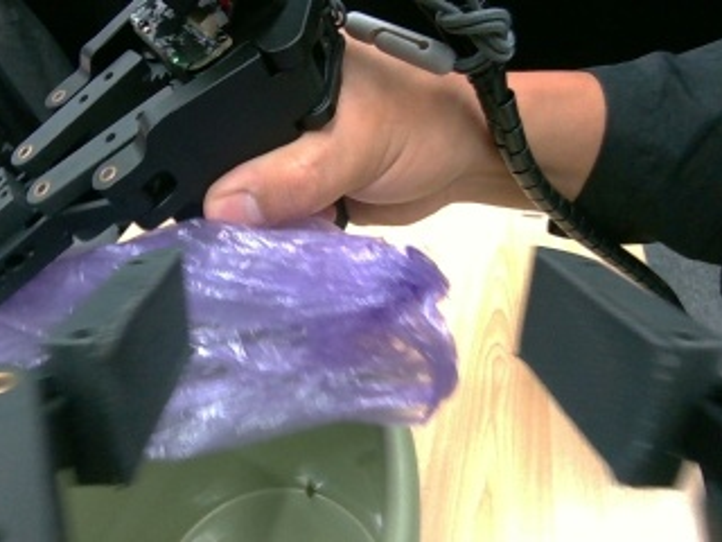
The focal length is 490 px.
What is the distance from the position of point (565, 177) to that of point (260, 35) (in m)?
0.14

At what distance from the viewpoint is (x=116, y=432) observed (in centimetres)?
6.6

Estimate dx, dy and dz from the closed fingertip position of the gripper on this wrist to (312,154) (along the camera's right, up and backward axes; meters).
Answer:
(-0.014, 0.040, -0.028)

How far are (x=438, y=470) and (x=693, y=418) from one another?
0.946ft

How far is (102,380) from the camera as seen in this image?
63 millimetres

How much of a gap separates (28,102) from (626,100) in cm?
147.4

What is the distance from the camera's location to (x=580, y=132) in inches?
8.14

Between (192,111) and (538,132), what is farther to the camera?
(538,132)

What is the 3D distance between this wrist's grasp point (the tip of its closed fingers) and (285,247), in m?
0.03

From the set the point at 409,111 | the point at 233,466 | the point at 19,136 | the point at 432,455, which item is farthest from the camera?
the point at 19,136

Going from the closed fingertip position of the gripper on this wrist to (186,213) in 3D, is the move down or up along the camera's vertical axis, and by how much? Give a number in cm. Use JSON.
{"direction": "up", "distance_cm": 2.3}

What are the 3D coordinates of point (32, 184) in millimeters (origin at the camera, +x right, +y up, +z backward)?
(-99, 26, -138)

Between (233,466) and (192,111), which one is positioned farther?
(233,466)

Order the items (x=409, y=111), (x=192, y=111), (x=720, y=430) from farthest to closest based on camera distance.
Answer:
(x=409, y=111) → (x=192, y=111) → (x=720, y=430)

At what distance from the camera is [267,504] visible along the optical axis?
12.65 inches

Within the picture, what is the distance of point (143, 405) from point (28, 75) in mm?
1498

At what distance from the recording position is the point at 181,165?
0.433ft

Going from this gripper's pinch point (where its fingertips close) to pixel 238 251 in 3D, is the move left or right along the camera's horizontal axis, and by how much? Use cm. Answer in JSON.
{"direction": "left", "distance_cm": 3.4}

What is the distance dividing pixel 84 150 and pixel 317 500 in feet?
0.88

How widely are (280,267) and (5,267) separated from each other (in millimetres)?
81

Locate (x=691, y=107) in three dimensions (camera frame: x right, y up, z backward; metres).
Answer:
(0.131, 0.065, -0.207)

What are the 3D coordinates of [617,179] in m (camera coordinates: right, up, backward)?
(0.107, 0.038, -0.216)

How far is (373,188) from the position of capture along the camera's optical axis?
0.17m

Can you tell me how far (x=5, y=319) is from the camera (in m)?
0.14

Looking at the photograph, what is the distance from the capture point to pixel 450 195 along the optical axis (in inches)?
7.88

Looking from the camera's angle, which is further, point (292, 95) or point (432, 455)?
point (432, 455)

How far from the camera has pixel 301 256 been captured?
13.5 centimetres
